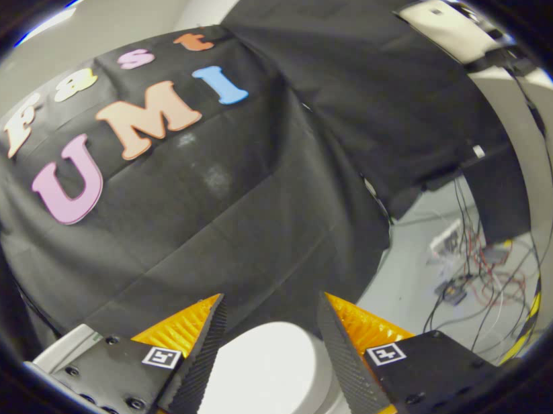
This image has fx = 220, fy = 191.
Please verify whether the lens is less than 200 centimeters from the point at x=268, y=70. True or false? Answer: True.
Quick one: depth of the point at x=347, y=125? Round it. Answer: 99 centimeters.
Is the distance from the camera to the point at x=426, y=131 greater than the distance to the point at x=261, y=288? True or false? Answer: True.
the depth at the point at x=156, y=98? Round it. Answer: 64 centimeters.
depth of the point at x=277, y=219
Round it. Answer: 75 centimeters.
